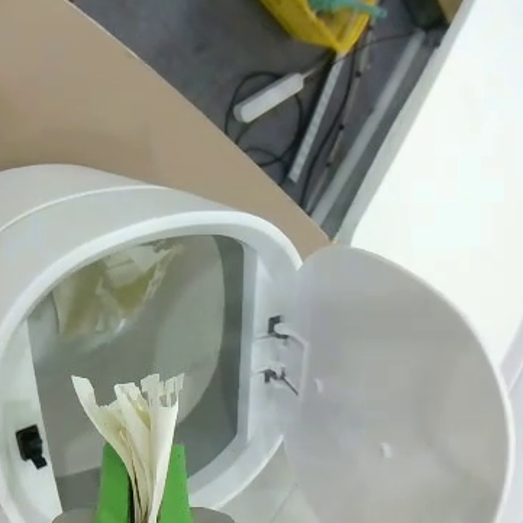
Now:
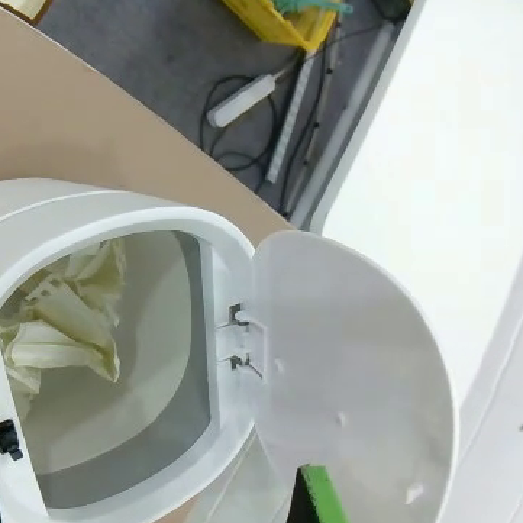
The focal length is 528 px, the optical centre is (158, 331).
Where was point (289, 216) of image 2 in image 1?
[307, 217]
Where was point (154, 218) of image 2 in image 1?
[205, 221]
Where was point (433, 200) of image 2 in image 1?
[461, 215]
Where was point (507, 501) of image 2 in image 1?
[506, 520]
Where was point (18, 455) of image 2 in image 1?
[41, 463]
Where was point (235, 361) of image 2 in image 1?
[269, 374]
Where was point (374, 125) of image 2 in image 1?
[410, 134]
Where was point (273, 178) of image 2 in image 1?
[294, 178]
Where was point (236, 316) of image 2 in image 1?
[276, 328]
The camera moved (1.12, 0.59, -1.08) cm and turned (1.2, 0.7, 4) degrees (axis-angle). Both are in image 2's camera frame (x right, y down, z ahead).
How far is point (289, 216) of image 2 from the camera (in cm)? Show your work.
Match in image 1: (307, 217)
Lens distortion: too large to triangulate
Depth ≈ 169.4 cm
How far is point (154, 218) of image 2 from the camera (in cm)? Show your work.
Match in image 1: (205, 221)
Lens distortion: small
Corrected for the turn = (205, 221) rotated by (-1.2, -0.7, -4) degrees = (191, 230)
Parallax in x = 191 − 154 = 37 px
Pixels from centre = 191 − 158 = 33 px
Depth = (focal length × move right − pixels from centre × move ahead) / parallax = (528 × 1.12 − 33 × (-1.08)) / 37 = (591.36 − (-35.64)) / 37 = 627 / 37 = 16.9 cm
